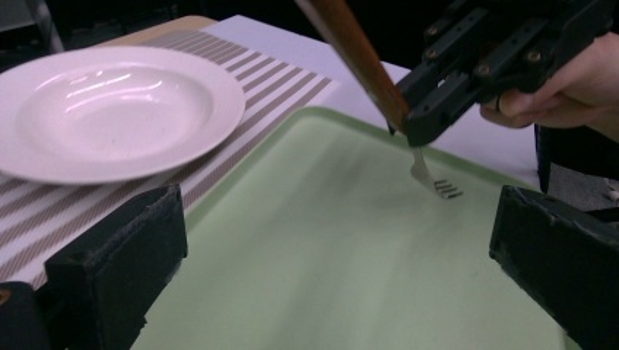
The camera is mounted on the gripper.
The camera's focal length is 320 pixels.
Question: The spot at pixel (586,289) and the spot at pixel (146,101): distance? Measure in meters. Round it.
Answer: approx. 0.36m

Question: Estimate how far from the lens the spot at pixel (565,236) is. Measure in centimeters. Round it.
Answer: approx. 7cm

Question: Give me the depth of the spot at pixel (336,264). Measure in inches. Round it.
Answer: approx. 9in

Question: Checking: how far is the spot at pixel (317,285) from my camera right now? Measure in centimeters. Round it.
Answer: approx. 21cm

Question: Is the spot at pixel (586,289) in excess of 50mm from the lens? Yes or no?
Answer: yes

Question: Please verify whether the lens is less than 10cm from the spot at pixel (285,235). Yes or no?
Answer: no

